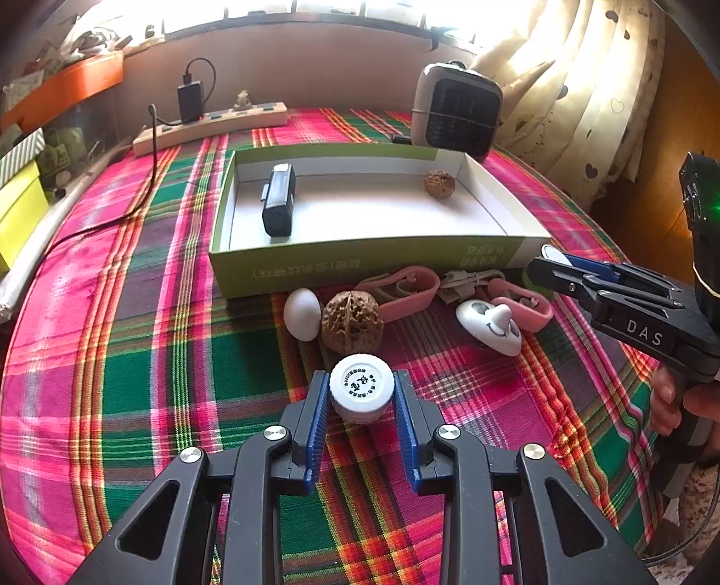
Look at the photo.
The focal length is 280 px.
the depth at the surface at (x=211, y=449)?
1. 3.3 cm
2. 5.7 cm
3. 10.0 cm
3
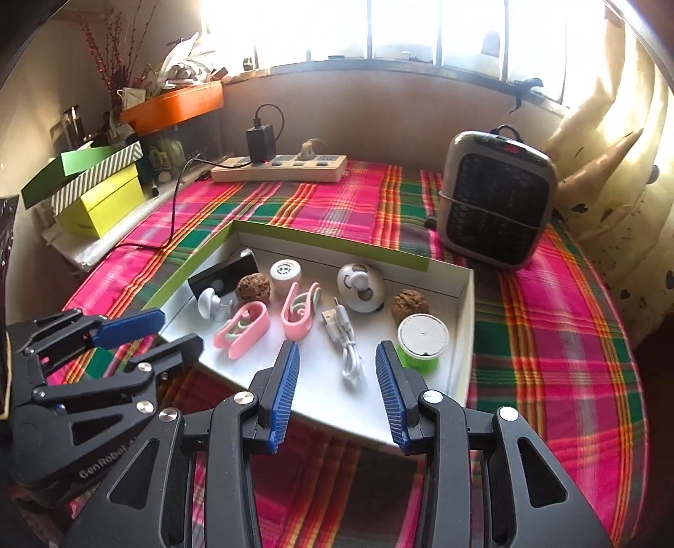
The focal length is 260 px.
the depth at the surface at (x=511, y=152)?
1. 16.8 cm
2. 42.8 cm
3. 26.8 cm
1
